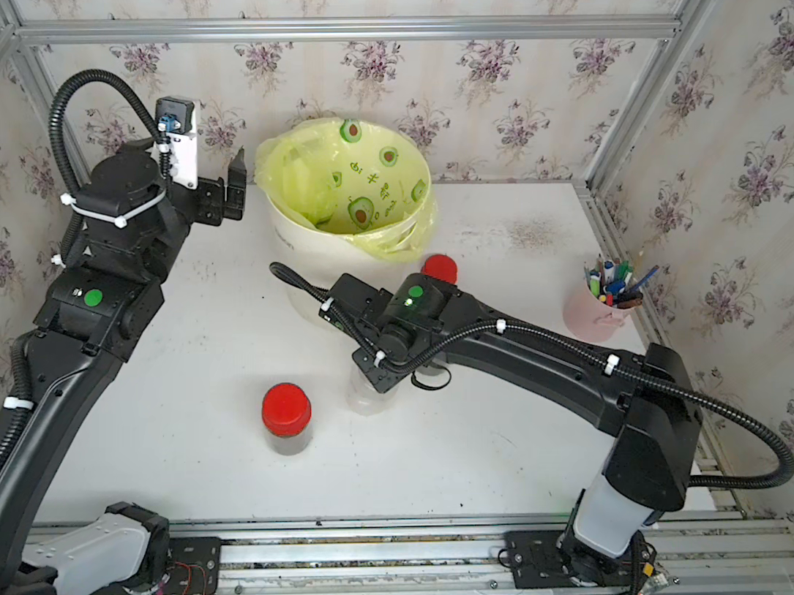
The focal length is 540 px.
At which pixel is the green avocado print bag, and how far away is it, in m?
(369, 185), 0.957 m
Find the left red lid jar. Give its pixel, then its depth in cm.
(287, 408), 77.2 cm
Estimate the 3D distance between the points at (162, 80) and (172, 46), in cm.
7.8
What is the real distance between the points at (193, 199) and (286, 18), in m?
0.55
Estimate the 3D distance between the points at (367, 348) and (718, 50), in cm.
83.5
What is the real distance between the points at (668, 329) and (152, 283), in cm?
101.1
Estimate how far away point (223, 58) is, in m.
1.04
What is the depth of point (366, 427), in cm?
87.6
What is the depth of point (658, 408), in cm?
43.2
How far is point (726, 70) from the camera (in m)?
0.90
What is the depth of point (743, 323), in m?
0.87
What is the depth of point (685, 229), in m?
1.01
